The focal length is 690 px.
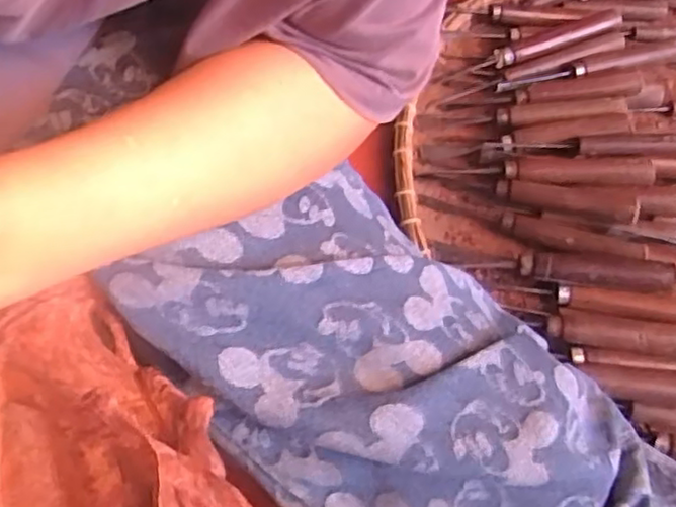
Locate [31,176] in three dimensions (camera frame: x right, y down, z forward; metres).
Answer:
(-0.101, -0.027, 0.229)

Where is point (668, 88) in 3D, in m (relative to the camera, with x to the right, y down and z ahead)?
(0.297, -0.150, 0.606)

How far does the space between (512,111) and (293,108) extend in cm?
32.4

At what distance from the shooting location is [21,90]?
317mm

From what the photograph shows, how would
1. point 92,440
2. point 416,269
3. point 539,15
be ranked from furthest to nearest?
point 539,15, point 416,269, point 92,440

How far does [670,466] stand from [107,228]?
1.096 ft

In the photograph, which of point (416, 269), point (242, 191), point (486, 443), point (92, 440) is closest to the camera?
point (92, 440)

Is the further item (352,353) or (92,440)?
(352,353)

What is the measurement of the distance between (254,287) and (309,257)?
0.120ft

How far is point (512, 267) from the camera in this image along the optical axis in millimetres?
501

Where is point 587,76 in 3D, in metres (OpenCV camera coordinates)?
(0.211, -0.152, 0.571)

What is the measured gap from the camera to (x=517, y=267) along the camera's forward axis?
1.641 feet

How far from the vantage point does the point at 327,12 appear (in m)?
0.28

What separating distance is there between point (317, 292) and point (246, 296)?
0.03 meters

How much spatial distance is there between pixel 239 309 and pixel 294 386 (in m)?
0.04

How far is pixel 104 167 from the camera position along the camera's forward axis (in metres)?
0.24

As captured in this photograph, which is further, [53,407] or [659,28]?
[659,28]

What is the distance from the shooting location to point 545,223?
0.52 m

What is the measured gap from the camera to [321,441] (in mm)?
320

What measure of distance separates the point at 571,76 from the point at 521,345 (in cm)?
32.0

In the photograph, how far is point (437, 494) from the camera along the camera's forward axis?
33.2 cm

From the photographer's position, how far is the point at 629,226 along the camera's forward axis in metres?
0.52

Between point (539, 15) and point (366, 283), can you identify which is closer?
point (366, 283)
